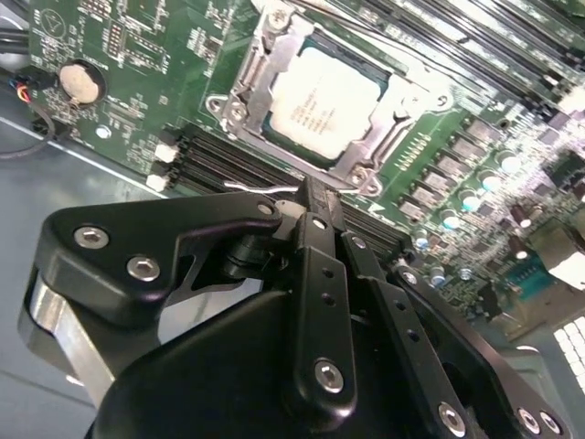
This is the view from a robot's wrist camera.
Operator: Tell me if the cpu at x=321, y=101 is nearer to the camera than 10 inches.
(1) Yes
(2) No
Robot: (1) Yes
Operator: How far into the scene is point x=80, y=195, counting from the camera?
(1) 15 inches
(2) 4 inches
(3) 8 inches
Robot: (3) 8 inches
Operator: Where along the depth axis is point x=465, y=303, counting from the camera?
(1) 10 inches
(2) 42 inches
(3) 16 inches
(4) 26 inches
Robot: (1) 10 inches
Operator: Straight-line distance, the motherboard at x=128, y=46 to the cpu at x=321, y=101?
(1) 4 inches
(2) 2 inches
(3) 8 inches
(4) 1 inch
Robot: (1) 4 inches
